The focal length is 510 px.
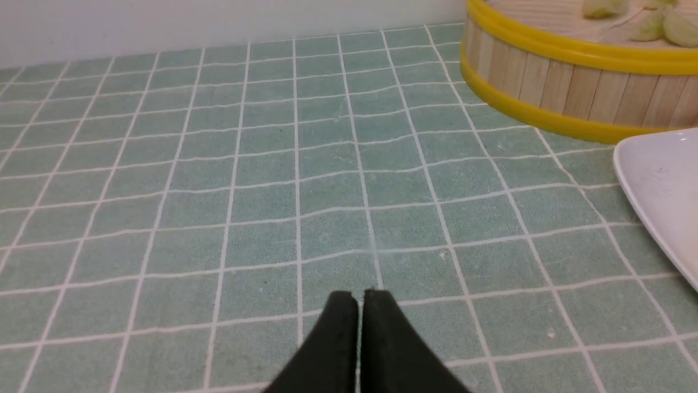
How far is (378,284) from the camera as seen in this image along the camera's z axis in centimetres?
29.9

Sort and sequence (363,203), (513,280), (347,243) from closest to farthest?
(513,280) → (347,243) → (363,203)

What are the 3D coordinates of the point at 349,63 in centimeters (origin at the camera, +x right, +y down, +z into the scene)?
(0.0, -13.3, 51.2)

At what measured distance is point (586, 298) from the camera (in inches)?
11.15

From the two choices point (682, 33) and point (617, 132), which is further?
point (682, 33)

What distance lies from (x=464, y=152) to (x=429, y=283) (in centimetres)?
13.0

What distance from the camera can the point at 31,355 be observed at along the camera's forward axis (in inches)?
10.86

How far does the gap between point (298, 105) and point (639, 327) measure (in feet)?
1.021

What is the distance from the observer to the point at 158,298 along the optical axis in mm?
302

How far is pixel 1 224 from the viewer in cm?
35.8

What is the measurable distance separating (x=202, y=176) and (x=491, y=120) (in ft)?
0.771

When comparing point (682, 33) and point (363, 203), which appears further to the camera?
point (682, 33)

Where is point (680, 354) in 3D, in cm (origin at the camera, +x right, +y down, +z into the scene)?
(16.5, 7.9, 25.4)

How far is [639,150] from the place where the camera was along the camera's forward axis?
0.345 metres

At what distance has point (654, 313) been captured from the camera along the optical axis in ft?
0.895

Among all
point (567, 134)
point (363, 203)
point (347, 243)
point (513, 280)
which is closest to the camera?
point (513, 280)

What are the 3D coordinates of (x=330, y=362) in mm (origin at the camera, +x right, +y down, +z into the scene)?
(-3, 27, 83)

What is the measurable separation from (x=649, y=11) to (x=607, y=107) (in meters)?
0.183

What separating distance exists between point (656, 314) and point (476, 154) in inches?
6.38

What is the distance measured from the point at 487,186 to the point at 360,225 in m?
0.096

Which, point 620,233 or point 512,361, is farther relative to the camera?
point 620,233

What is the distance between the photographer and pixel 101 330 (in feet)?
0.938

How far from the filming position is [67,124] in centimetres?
45.4
